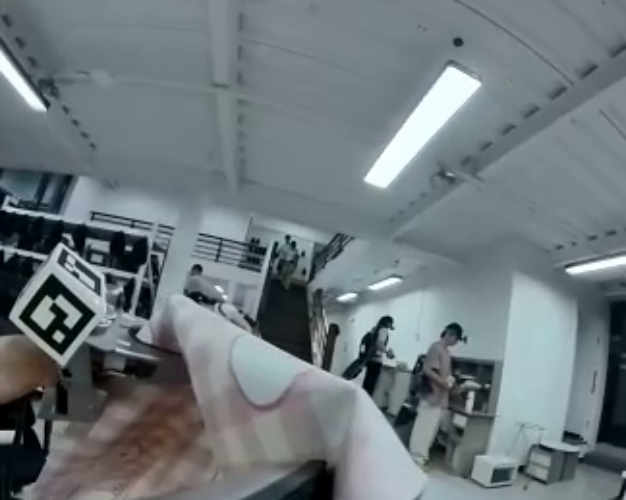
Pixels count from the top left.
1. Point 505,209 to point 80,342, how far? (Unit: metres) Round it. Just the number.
3.4
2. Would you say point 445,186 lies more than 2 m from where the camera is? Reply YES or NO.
YES.
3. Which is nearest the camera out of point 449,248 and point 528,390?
point 528,390
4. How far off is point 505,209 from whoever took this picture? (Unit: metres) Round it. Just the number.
2.7
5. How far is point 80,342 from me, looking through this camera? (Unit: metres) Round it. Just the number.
0.2
